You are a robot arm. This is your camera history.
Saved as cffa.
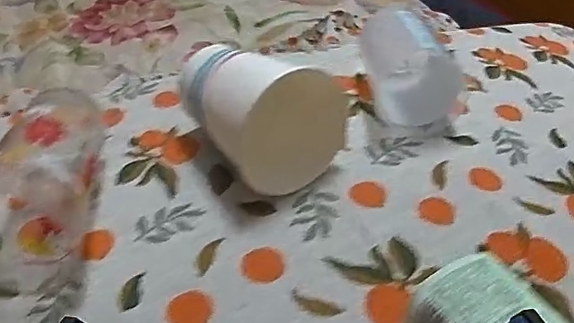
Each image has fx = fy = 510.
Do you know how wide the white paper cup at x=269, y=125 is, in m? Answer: Approx. 0.065 m.
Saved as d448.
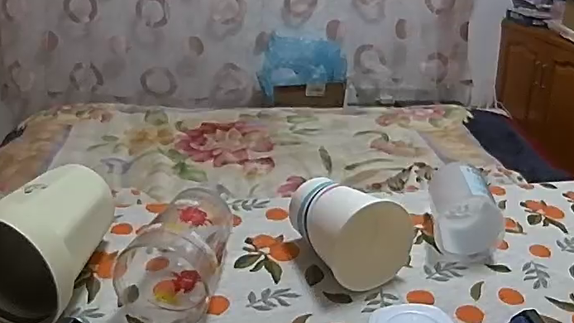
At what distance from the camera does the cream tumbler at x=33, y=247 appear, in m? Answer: Approx. 0.272 m.
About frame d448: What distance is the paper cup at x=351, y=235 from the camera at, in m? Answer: Approx. 0.344 m.
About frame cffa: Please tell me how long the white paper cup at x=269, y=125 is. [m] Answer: Approx. 0.093 m.
